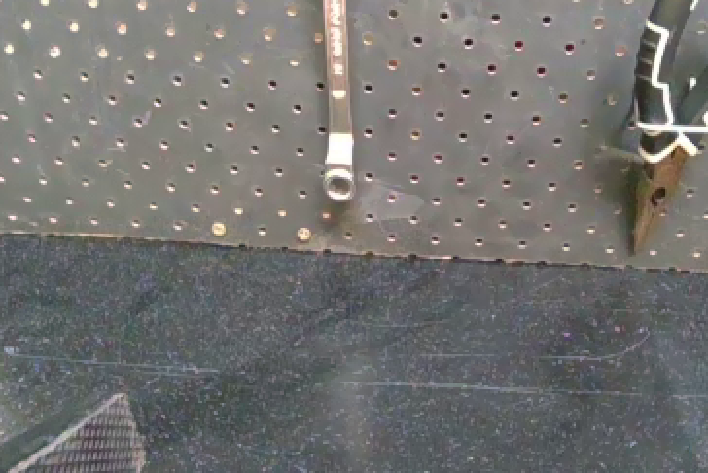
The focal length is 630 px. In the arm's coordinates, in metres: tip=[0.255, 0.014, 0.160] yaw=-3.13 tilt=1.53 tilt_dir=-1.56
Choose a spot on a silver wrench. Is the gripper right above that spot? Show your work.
Silver wrench: pixel (335, 28)
Where the gripper would land: below the picture
Error right in the picture ≈ -0.060 m
Error up in the picture ≈ 0.241 m
Picture right, in the arm's axes = (cos(yaw), sin(yaw)) = (cos(-3.13), sin(-3.13)) = (-1.000, -0.012)
Picture up, in the arm's axes = (-sin(yaw), cos(yaw)) = (0.012, -1.000)
Move = error right · picture right + error up · picture up = -0.060 · (-1.000, -0.012) + 0.241 · (0.012, -1.000) = (0.063, -0.240) m
New position = tip + move = (0.255, 0.014) + (0.063, -0.240) = (0.318, -0.226) m
Length of the move = √(0.063² + (-0.240)²) = 0.248 m
Lined up (within 0.02 m)? 0.248 ≥ 0.02, so no
